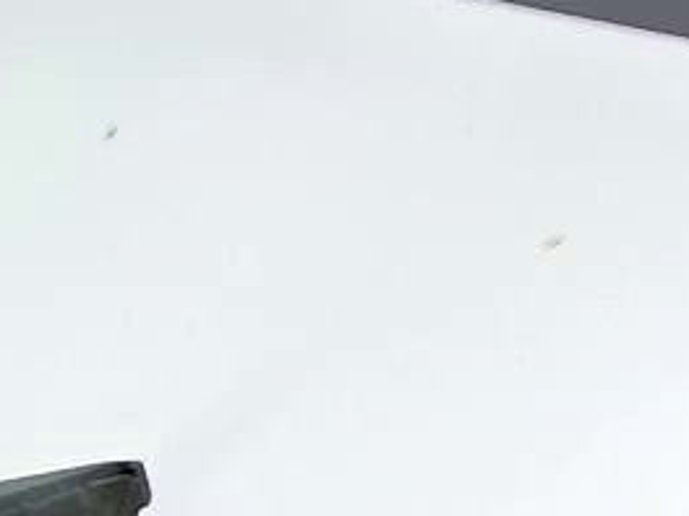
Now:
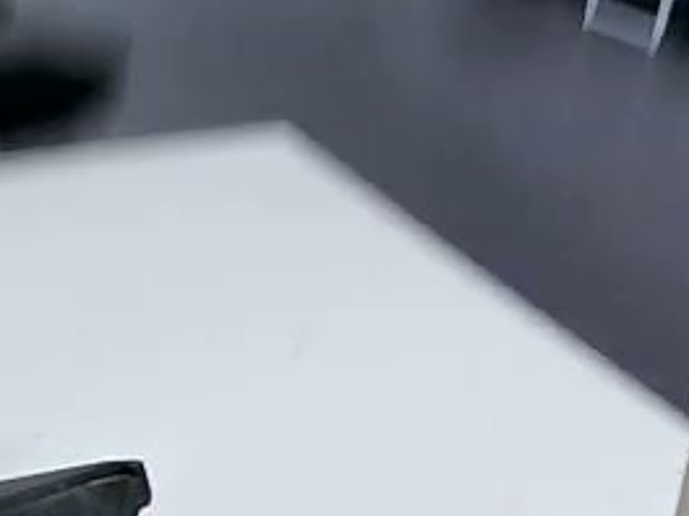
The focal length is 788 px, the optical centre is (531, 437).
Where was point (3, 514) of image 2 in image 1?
on the gripper
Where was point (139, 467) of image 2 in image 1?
on the gripper
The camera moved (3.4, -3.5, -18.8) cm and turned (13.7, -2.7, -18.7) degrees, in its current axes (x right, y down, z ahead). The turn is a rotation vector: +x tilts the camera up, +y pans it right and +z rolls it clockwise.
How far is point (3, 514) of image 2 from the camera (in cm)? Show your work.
In image 1: it moves with the camera, so can't triangulate
Estimated depth: about 7.3 cm
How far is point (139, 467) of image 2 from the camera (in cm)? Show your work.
In image 1: it moves with the camera, so can't triangulate
Estimated depth: about 9.8 cm
